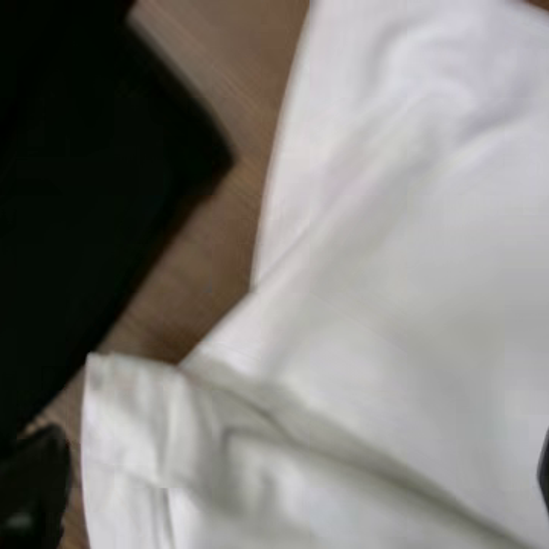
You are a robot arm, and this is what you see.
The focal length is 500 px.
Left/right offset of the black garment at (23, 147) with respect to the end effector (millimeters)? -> left by 113 millimeters
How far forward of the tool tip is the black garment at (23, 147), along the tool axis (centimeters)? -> 12.5 centimeters
